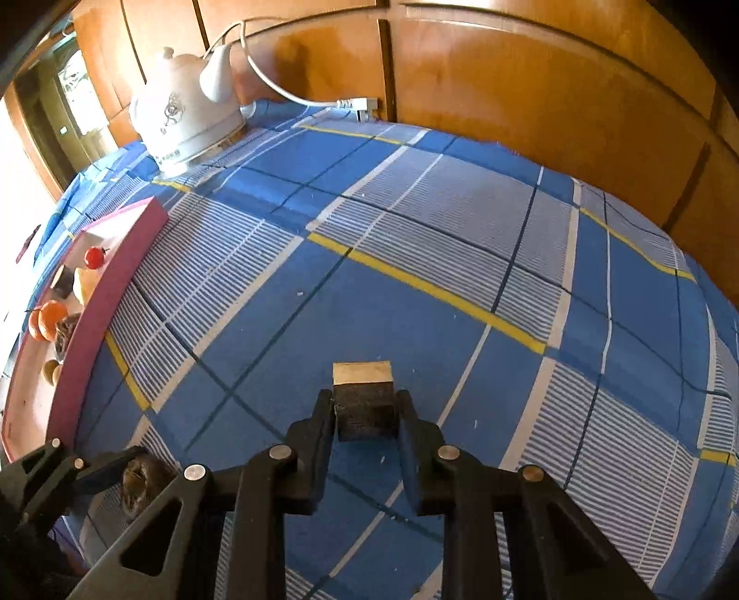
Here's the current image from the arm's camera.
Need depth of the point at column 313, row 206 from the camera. about 20.4 centimetres
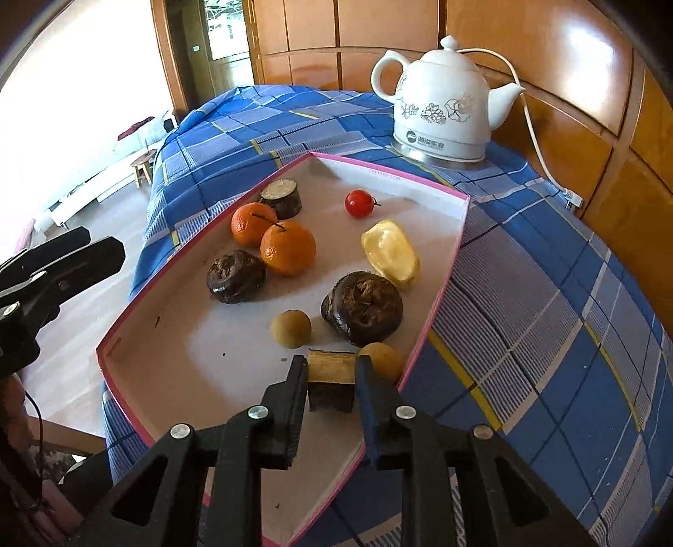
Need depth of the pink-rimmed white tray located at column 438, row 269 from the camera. about 19.4 centimetres
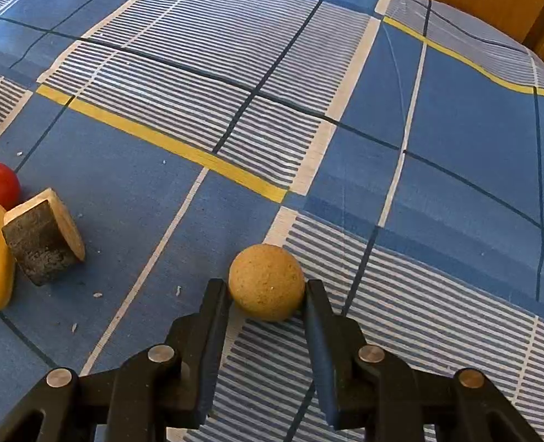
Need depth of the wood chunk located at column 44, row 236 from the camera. about 10.1 centimetres
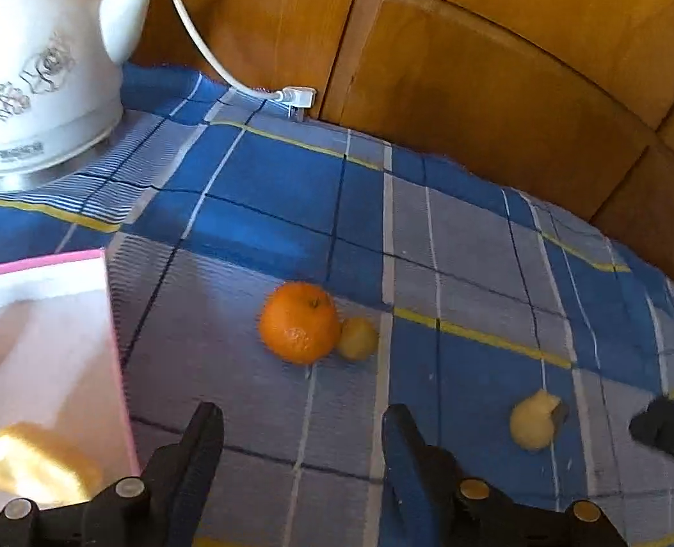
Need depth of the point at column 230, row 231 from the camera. about 24.6 centimetres
